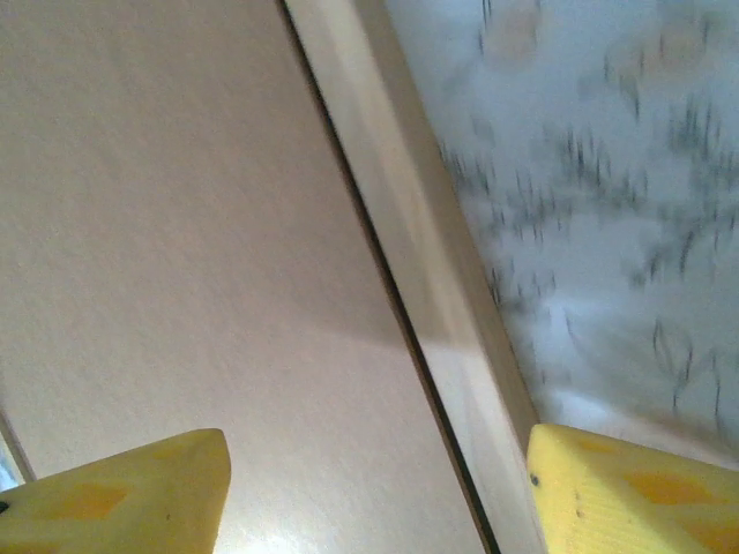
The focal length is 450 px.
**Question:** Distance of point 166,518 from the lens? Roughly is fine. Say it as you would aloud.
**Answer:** three inches

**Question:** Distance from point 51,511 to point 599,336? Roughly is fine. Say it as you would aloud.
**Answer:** four inches

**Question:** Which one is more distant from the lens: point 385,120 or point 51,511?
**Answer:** point 385,120

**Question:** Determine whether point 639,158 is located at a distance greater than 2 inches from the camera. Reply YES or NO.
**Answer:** YES

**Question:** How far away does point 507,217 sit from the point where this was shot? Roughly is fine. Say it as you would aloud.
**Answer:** four inches

